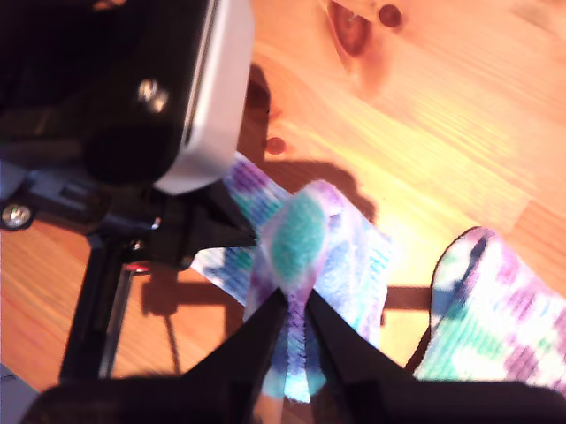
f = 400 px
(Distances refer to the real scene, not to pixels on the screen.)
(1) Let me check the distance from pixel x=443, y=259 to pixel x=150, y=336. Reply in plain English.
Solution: Estimated: 191 millimetres.
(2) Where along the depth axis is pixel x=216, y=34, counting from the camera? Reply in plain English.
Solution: Roughly 99 millimetres.
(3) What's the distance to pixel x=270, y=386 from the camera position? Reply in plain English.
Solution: It's about 91 millimetres away.
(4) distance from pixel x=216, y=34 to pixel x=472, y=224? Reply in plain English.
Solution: Best guess: 202 millimetres.
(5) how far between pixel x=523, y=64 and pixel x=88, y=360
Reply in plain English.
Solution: Around 281 millimetres.
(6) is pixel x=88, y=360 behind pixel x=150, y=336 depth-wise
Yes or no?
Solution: No.
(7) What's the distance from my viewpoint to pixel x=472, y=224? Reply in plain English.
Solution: Approximately 245 millimetres.
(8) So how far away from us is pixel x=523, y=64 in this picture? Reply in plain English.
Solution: Around 249 millimetres.
